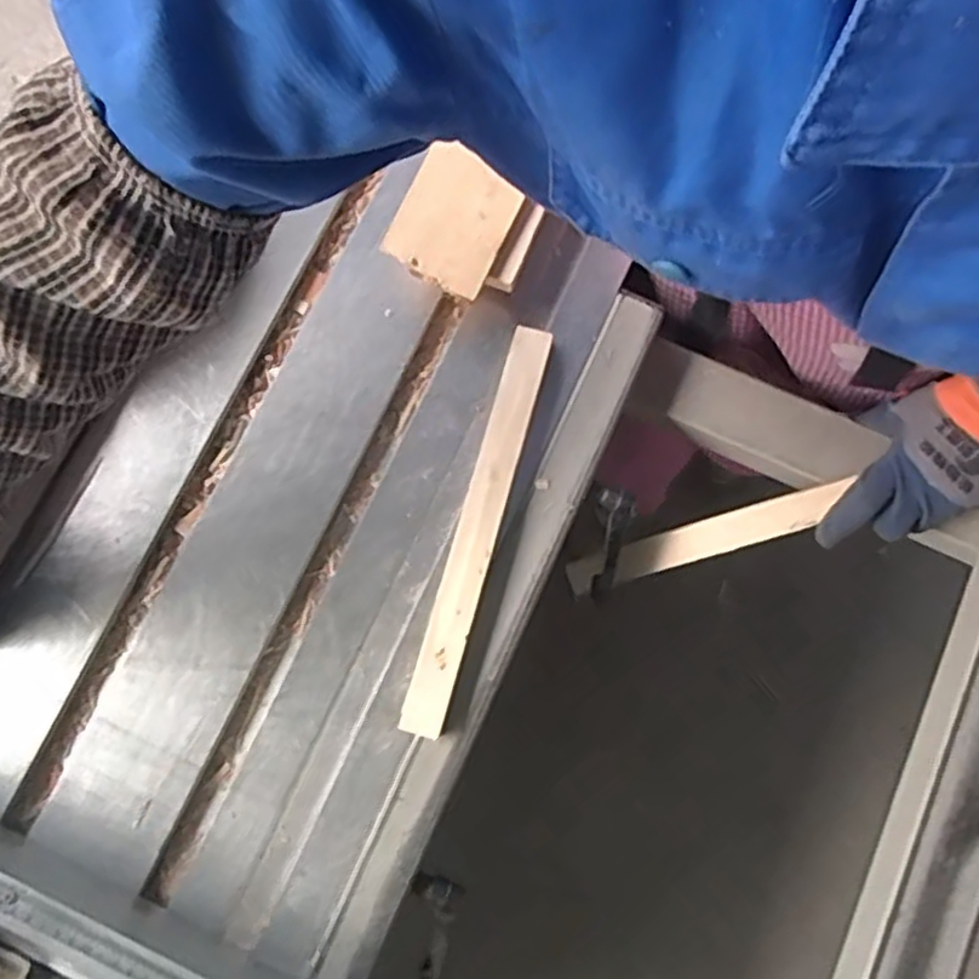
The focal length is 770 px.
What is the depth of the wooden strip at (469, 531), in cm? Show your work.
Endpoints: (534, 327), (417, 737)
Actual size ~ 30.7 cm
Size in the image = sqrt((534 - 417)**2 + (737 - 327)**2) = 426 px
Distance = focal length * actual size / size in the image = 770 * 30.7 / 426 = 55.5 cm
